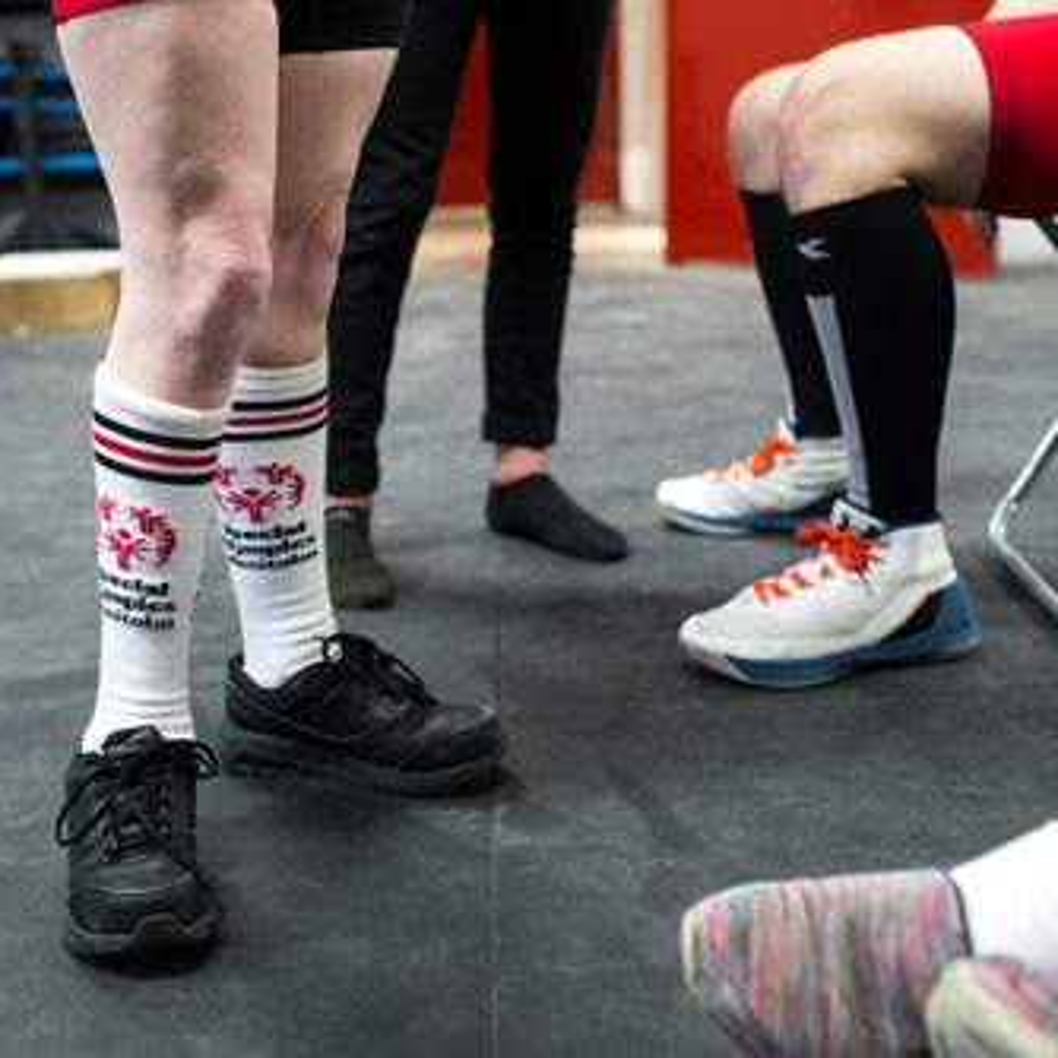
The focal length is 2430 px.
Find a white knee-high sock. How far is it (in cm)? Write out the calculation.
Position in the image: (150, 552)
Edges: (144, 723), (153, 400)
Span in pixels = √((153 − 144)² + (723 − 400)²) = 323 px
Physical span ≈ 28.1 cm
Depth = focal length × physical span ÷ span in pixels = 2430 × 28.1 ÷ 323 = 211.4 cm
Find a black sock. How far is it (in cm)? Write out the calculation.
Position in the image: (882, 343)
Edges: (866, 197), (904, 521)
Span in pixels = √((904 − 866)² + (521 − 197)²) = 326 px
Physical span ≈ 33.3 cm
Depth = focal length × physical span ÷ span in pixels = 2430 × 33.3 ÷ 326 = 248.2 cm
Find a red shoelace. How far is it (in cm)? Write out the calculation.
Position in the image: (818, 562)
Edges: (755, 593), (872, 540)
Span in pixels = √((872 − 755)² + (593 − 540)²) = 128 px
Physical span ≈ 14.0 cm
Depth = focal length × physical span ÷ span in pixels = 2430 × 14.0 ÷ 128 = 265.8 cm
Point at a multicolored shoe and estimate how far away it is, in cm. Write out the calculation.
Position in the image: (841, 609)
Edges: (685, 650), (961, 578)
Span in pixels = √((961 − 685)² + (650 − 578)²) = 285 px
Physical span ≈ 30.6 cm
Depth = focal length × physical span ÷ span in pixels = 2430 × 30.6 ÷ 285 = 260.9 cm
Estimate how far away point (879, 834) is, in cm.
221.8
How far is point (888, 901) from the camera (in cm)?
173.5
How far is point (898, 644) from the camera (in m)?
2.62
